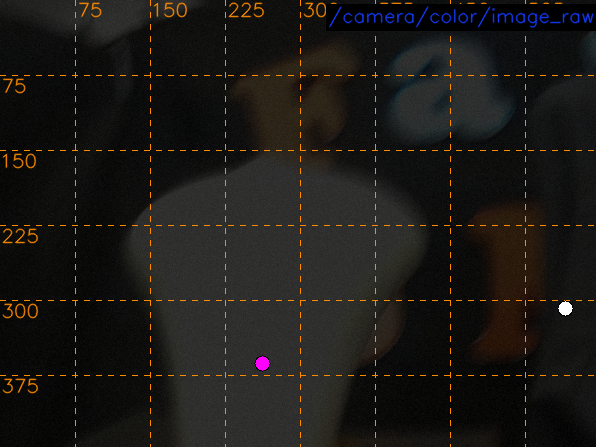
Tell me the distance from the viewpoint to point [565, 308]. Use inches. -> The z-distance from the camera to point [565, 308] is 9.5 inches.
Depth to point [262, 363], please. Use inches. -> Point [262, 363] is at a depth of 4.3 inches.
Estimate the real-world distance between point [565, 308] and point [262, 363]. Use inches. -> A straight line from point [565, 308] to point [262, 363] would be 8.6 inches long.
